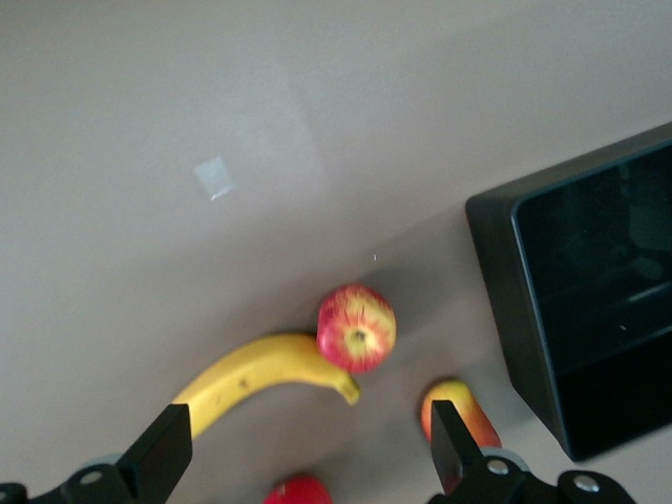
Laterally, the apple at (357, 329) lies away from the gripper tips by 0.025 m to the right.
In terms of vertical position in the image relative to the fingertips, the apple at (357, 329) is further up.
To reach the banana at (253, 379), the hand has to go left.
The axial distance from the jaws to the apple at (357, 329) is 0.169 m.
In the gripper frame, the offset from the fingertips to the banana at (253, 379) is 0.065 m to the left, 0.062 m down and 0.185 m forward.
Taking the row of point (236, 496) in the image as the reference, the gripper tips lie above it.
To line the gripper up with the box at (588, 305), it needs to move 0.276 m to the right.
